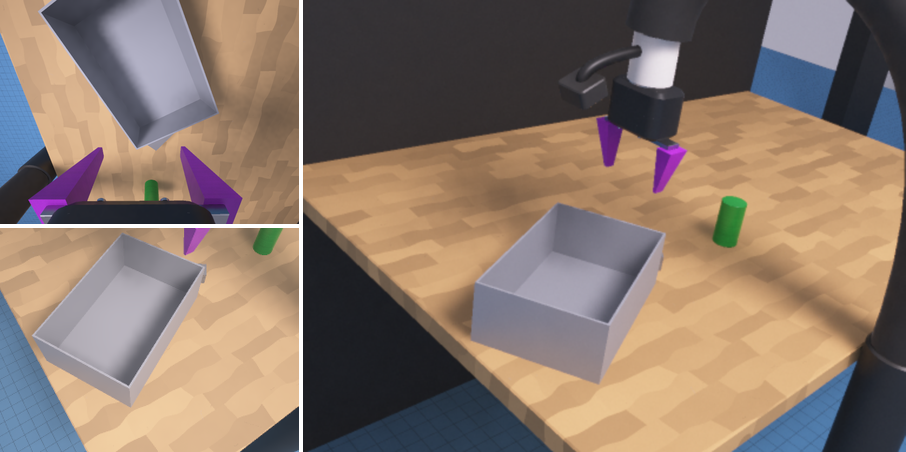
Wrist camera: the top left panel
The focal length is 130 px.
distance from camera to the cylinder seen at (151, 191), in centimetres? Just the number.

35.6

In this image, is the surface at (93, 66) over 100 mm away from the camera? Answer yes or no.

Yes.

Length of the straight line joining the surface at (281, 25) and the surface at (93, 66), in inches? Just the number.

13.8

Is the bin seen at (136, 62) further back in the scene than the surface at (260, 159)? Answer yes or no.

No.

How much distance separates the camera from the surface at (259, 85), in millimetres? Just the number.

279

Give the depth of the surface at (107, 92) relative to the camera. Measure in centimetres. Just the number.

23.8

